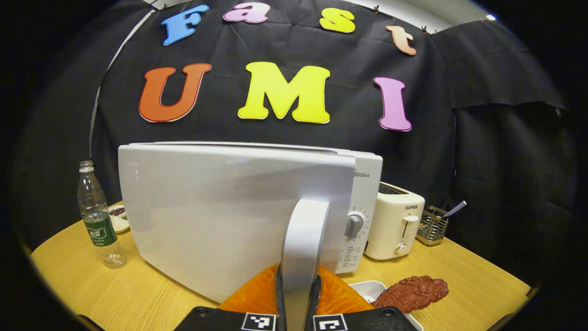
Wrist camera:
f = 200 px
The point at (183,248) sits 0.147 m from the camera.
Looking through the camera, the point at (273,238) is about 0.128 m away.
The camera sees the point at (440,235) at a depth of 0.352 m.
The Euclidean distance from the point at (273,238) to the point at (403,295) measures 0.188 m.
